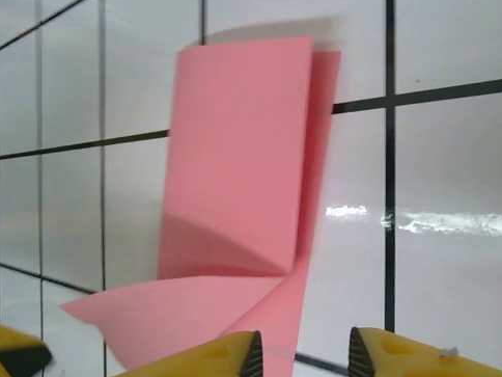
At what distance from the camera does the paper at (x=150, y=320) appear?
Answer: About 9in
Need the left-right offset of the paper at (x=150, y=320) wrt the fingertips.
Answer: Left: 3in
